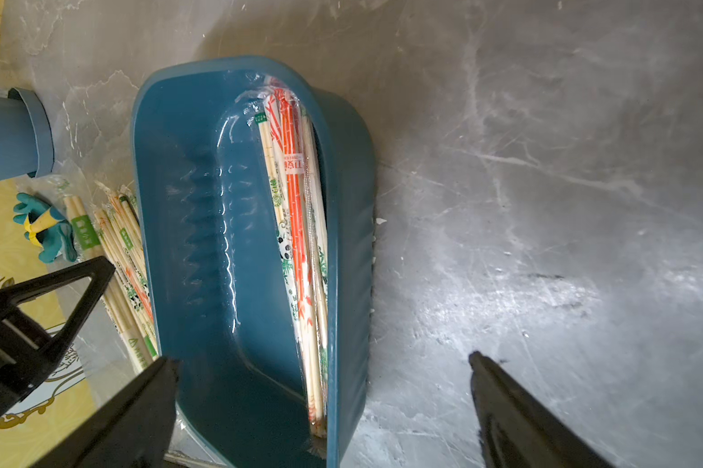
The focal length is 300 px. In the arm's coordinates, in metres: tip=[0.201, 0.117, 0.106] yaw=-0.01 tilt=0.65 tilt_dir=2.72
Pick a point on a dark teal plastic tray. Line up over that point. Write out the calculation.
Dark teal plastic tray: pixel (218, 295)
Where the gripper would land: (416, 258)
Offset right in the picture ≈ -0.163 m
Offset up in the picture ≈ -0.068 m
Picture right, in the arm's axes = (cos(yaw), sin(yaw)) = (cos(-0.01), sin(-0.01)) = (1.000, -0.010)
Picture up, in the arm's axes = (-sin(yaw), cos(yaw)) = (0.010, 1.000)
Move = offset right × picture right + offset up × picture up = -0.163 × (1.000, -0.010) + (-0.068) × (0.010, 1.000) = (-0.164, -0.066) m
Goal = tip + move = (0.201, 0.117) + (-0.164, -0.066) = (0.037, 0.051) m
Length of the move = √((-0.164)² + (-0.066)²) = 0.177 m
Already lined up (within 0.02 m)? 0.177 ≥ 0.02, so no
